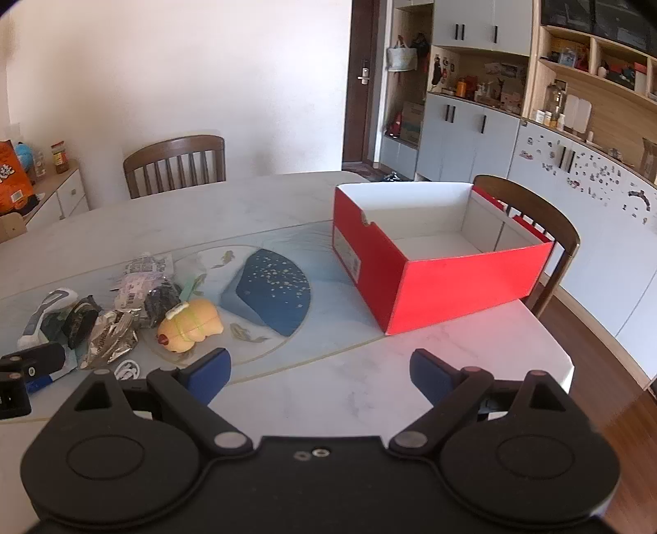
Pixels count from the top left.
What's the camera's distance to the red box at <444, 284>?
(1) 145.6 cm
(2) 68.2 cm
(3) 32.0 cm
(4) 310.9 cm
(3)
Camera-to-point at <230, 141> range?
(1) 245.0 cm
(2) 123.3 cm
(2)
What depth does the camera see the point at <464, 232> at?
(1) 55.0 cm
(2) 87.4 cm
(1)
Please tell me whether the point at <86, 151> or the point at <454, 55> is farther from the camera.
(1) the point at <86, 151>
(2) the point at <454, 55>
(2)
